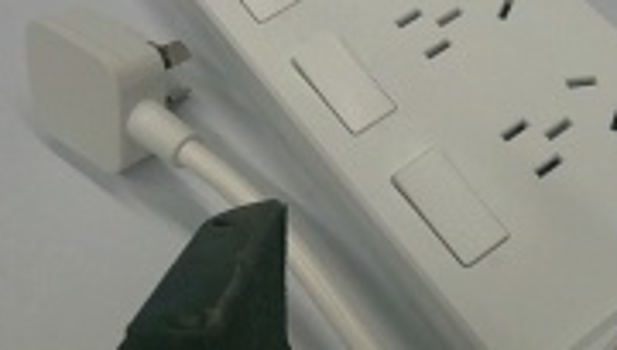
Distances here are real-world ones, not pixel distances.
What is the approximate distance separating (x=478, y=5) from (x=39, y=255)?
13.7cm

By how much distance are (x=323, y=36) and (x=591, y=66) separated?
0.071m

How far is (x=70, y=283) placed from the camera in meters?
0.206

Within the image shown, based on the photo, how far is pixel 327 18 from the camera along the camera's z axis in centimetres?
20.5

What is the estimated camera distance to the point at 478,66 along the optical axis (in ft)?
0.633

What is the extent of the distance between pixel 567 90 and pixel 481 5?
0.114ft

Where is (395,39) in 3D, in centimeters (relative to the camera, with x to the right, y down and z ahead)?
(2.4, -3.6, 19.9)

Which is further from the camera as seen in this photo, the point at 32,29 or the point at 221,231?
the point at 32,29

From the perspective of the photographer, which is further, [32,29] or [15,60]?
[15,60]

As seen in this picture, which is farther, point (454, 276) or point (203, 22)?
point (203, 22)

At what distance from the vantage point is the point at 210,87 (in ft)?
0.754

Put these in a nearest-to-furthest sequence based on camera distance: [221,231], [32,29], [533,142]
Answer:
[221,231] < [533,142] < [32,29]

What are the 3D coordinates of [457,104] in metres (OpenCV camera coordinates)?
(0.038, -0.018, 0.188)

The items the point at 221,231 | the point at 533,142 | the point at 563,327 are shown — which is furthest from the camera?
the point at 533,142

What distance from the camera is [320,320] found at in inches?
7.58

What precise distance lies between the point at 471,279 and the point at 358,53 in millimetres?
69

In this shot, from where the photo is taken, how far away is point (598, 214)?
170mm

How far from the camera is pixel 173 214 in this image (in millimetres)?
212

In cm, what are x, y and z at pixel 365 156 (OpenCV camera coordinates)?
(1.5, -0.5, 18.5)

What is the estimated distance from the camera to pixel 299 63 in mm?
199

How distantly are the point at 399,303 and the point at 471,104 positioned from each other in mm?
55

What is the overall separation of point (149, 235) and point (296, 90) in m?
0.057

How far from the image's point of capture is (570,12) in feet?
0.648
